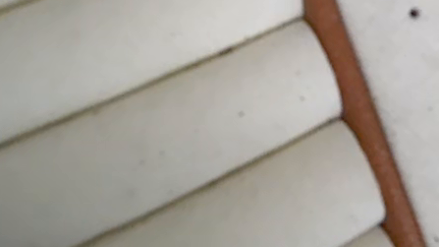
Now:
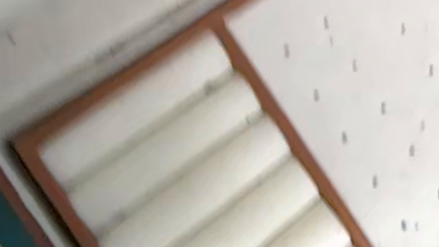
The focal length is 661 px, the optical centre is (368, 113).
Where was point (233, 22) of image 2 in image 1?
out of view
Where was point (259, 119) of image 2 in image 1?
out of view
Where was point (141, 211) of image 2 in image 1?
out of view
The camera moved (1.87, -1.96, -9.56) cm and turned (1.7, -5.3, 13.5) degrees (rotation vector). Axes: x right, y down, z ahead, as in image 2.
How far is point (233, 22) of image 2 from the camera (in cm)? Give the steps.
Same point in image 1: out of view, so can't triangulate
Depth by eye ≈ 18.7 cm
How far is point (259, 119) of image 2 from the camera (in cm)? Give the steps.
Same point in image 1: out of view, so can't triangulate
Depth by eye ≈ 18.6 cm
